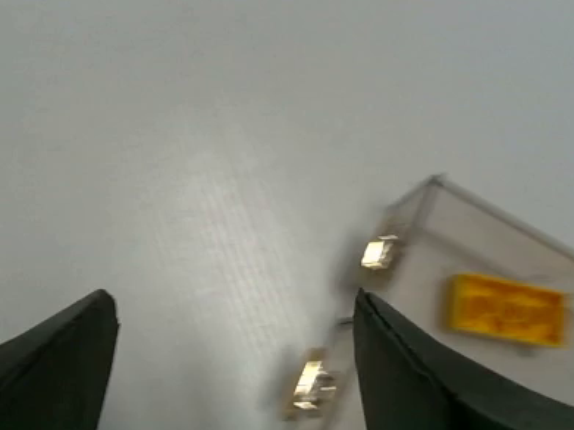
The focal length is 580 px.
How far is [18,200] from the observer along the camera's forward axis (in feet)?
1.014

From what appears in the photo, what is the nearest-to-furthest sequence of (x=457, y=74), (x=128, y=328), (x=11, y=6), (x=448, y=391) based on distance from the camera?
(x=448, y=391) < (x=128, y=328) < (x=11, y=6) < (x=457, y=74)

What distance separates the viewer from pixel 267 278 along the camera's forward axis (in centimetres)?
32.4

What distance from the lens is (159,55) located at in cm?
34.3

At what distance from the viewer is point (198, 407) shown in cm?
30.2

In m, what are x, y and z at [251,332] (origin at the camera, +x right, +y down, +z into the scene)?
(-0.020, 0.065, 0.316)

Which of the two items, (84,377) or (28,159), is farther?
(28,159)

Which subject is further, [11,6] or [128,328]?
[11,6]

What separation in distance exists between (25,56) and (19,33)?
1.5cm

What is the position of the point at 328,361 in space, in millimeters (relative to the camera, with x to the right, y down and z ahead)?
(22, 81, 315)

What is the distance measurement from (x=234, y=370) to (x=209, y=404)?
0.022 metres

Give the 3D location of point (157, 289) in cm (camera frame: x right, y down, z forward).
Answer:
(-7.1, 4.1, 31.2)

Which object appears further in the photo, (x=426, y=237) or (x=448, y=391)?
(x=426, y=237)

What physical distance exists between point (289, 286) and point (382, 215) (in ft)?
0.233

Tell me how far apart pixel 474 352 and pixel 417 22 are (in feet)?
0.690

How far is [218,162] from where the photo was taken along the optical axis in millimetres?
335

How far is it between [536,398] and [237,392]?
24.2cm

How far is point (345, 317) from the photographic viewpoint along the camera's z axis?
305 millimetres

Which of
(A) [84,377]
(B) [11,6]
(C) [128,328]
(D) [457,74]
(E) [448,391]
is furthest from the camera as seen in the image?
(D) [457,74]

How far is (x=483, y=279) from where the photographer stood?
0.325 meters

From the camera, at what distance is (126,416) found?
0.965ft

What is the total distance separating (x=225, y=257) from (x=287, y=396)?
8.4 cm

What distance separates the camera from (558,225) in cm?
36.5
